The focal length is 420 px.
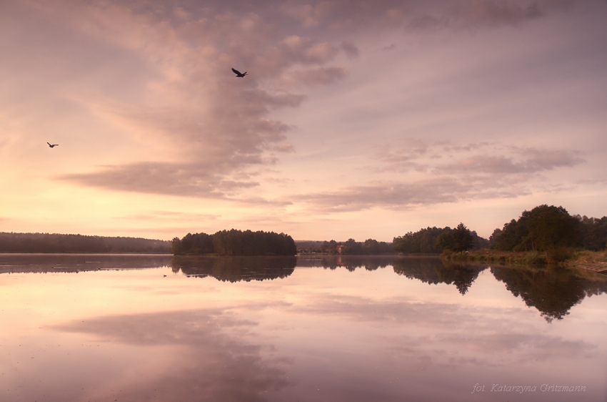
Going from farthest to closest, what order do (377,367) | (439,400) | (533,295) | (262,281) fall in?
(262,281) → (533,295) → (377,367) → (439,400)

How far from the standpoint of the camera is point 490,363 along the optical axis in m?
9.44

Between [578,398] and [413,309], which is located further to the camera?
[413,309]

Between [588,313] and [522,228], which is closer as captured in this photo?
[588,313]

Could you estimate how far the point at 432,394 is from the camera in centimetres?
754

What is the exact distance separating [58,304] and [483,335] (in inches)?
637

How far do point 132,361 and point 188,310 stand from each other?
258 inches

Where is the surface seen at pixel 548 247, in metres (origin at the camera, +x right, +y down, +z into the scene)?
(33.03, 6.22, 56.56)

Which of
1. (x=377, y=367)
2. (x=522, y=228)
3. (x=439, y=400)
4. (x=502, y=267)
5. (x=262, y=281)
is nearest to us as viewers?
(x=439, y=400)

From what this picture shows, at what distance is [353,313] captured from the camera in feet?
51.1

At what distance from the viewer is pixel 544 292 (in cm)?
2216

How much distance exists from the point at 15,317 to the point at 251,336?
8811 millimetres

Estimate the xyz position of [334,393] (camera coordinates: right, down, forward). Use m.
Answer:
(0.56, 3.46, 7.53)

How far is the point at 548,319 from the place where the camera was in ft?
47.8

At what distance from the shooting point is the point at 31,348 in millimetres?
10484

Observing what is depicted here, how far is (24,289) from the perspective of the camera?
72.6ft

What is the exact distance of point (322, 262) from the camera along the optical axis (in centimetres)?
7312

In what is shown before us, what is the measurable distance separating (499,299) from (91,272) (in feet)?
105

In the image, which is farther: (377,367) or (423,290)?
(423,290)

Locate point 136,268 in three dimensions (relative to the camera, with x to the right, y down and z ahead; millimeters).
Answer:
(-17352, 6993, 43406)

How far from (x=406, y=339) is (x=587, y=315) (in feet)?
28.5

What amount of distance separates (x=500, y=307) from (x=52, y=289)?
22182 millimetres

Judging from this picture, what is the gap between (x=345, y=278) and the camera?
3303 centimetres
